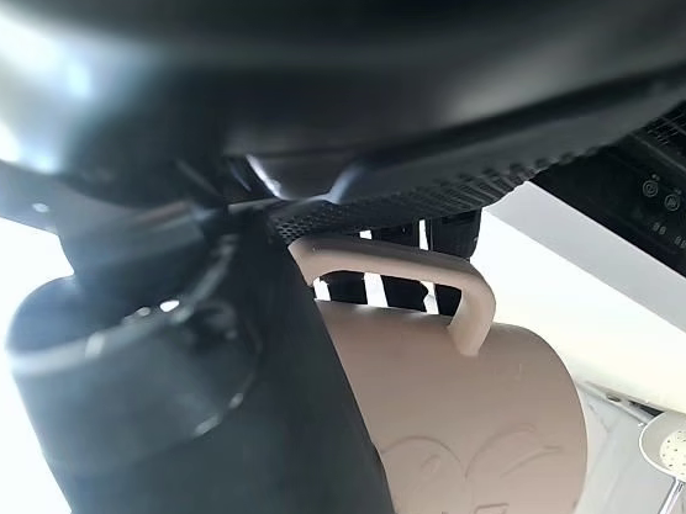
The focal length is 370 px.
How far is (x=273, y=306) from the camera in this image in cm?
6.2

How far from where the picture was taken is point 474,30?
0.045 meters

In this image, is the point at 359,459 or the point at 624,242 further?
the point at 624,242

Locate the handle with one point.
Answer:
(392,260)

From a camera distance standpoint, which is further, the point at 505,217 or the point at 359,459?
the point at 505,217

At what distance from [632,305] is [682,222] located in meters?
0.106

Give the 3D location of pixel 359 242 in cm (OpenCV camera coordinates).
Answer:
(0.5, -0.4, 10.0)

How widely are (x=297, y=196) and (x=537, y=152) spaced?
0.039 metres

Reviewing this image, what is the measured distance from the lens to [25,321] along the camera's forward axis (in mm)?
54

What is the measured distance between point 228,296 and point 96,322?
18 millimetres

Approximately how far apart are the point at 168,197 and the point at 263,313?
0.022 metres

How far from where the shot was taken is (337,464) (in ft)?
0.218

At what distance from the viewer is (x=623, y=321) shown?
33.1 cm

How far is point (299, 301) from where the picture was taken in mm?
66

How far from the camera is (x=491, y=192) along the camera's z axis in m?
0.073

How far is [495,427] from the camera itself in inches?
4.35

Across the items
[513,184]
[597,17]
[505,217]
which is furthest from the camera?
[505,217]

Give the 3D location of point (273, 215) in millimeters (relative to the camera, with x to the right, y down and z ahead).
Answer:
(-12, -7, 67)
